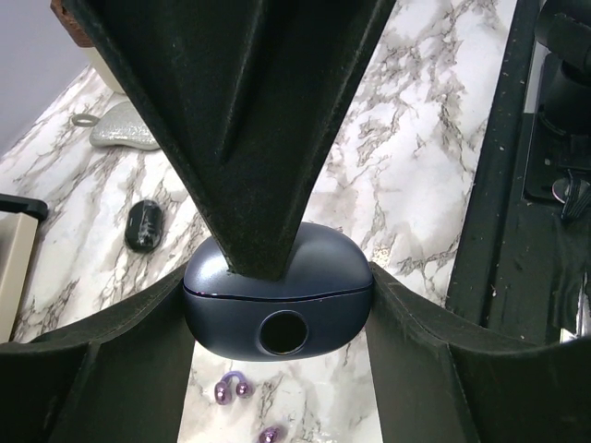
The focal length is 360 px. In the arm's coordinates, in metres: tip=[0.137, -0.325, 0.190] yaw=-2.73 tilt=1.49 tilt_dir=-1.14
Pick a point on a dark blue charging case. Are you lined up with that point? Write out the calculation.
Dark blue charging case: at (278, 300)
Going straight down, the gripper lands at: (282, 271)
Gap right in the picture ≈ 0.008 m
Gap up in the picture ≈ -0.026 m
Picture right, in the arm's axes = (cos(yaw), sin(yaw)) = (cos(-2.73), sin(-2.73)) = (-0.916, -0.400)
Picture up, in the arm's axes = (-sin(yaw), cos(yaw)) = (0.400, -0.916)
Move = gap right × picture right + gap up × picture up = 0.008 × (-0.916, -0.400) + (-0.026) × (0.400, -0.916) = (-0.018, 0.021) m
New position = tip + move = (0.137, -0.325) + (-0.018, 0.021) = (0.119, -0.304) m
Distance to move = √((-0.018)² + 0.021²) = 0.028 m
Lined up (within 0.02 m)? 0.028 ≥ 0.02, so no
